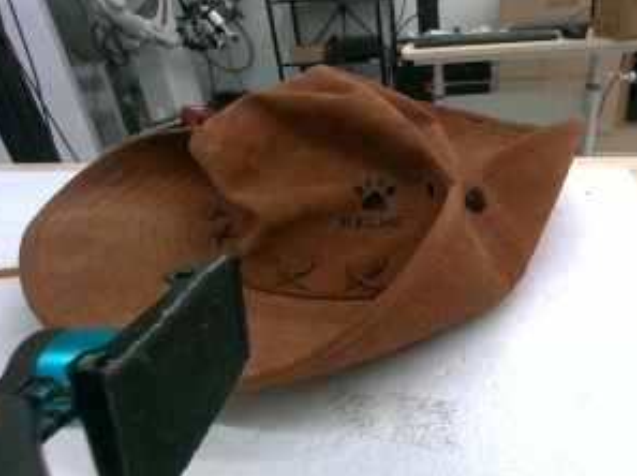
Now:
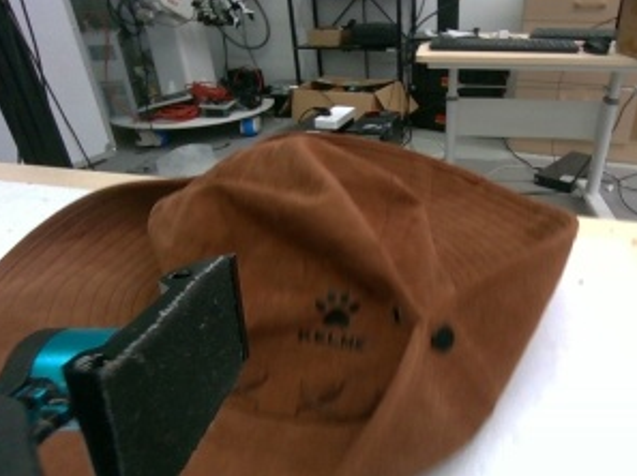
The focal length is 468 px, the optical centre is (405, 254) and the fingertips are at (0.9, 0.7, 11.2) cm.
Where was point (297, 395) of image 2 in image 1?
[343, 276]
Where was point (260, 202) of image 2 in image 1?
[298, 103]
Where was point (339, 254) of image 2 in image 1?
[375, 139]
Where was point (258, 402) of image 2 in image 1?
[308, 286]
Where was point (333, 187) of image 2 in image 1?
[361, 87]
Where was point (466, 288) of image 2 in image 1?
[491, 160]
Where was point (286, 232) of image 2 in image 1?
[322, 133]
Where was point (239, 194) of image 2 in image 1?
[277, 100]
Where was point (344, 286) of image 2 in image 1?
[379, 174]
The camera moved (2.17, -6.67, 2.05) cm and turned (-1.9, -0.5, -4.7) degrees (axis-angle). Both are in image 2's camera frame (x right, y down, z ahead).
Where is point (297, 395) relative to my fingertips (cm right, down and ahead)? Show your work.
Same point in image 1: (343, 276)
Lens distortion: small
With the camera's turn undone = (343, 276) rotated by (1.9, 0.5, 4.7) degrees = (346, 255)
Disparity in y = 255 − 395 = -140 px
Pixels from centre = 255 − 254 = 1 px
Depth = (focal length × move down − pixels from centre × move ahead) / disparity = (468 × (-6.67) − 1 × 2.05) / (-140) = (-3121.56 − 2.05) / (-140) = -3123.61 / (-140) = 22.3 cm
Right of the camera = (x − centre x) × depth / focal length = (297 − 405) × 22.3 / 468 = -5.1 cm
Down from the camera = (y − centre y) × depth / focal length = (395 − 254) × 22.3 / 468 = 6.7 cm
Offset = (right, down, depth) − fingertips = (-5.1, 6.7, 22.3) − (0.9, 0.7, 11.2) = (-6.0, 6.0, 11.1) cm
If I closed now, would that point be between the fingertips? no
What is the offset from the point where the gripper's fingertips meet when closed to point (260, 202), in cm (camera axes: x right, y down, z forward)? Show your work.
Same point in image 1: (298, 103)
Lens distortion: small
With the camera's turn undone = (298, 103) rotated by (1.9, 0.5, 4.7) degrees = (315, 78)
Disparity in y = 78 − 202 = -124 px
Pixels from centre = 78 − 254 = -176 px
Depth = (focal length × move down − pixels from centre × move ahead) / disparity = (468 × (-6.67) − (-176) × 2.05) / (-124) = (-3121.56 − (-360.8)) / (-124) = -2760.76 / (-124) = 22.3 cm
Right of the camera = (x − centre x) × depth / focal length = (260 − 405) × 22.3 / 468 = -6.9 cm
Down from the camera = (y − centre y) × depth / focal length = (202 − 254) × 22.3 / 468 = -2.5 cm
Offset = (right, down, depth) − fingertips = (-6.9, -2.5, 22.3) − (0.9, 0.7, 11.2) = (-7.8, -3.2, 11.1) cm
If I closed now, would that point be between the fingertips? no
